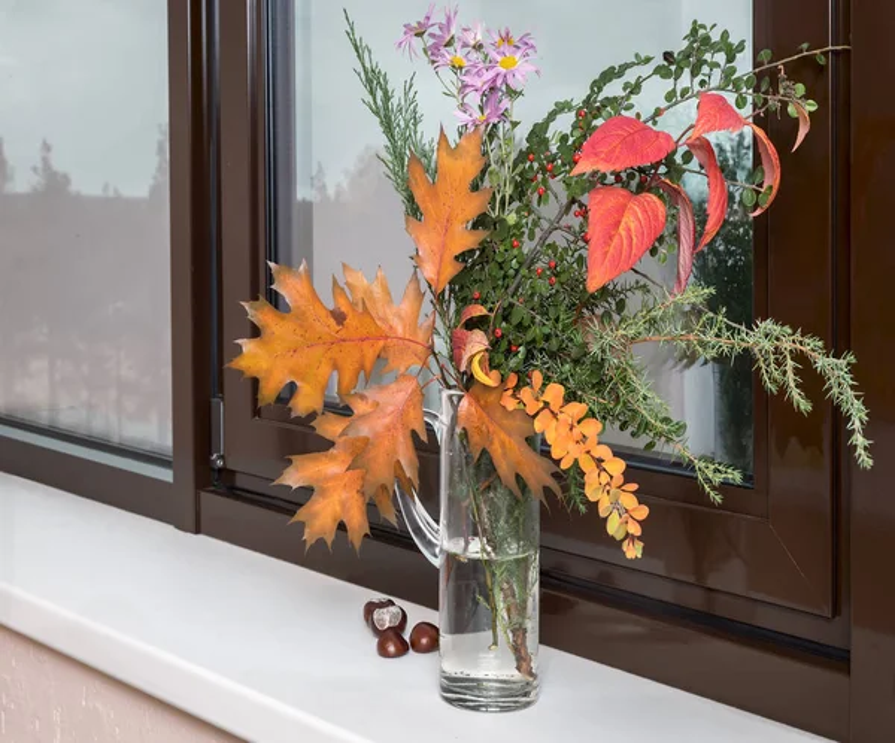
the red leaf at (682,232) / the orange oak leaf at (315,342) distance	28 centimeters
the orange oak leaf at (315,342) distance from viewpoint	122 centimeters
distance the glass vase handle at (418,510) to the green juniper sprig at (393,120)	32 centimeters
the glass vase handle distance to camera	133 centimeters
depth of the green juniper sprig at (393,120)	128 centimeters
depth at the red leaf at (682,232)	116 centimeters
depth at the spot at pixel (525,337)	122 centimeters
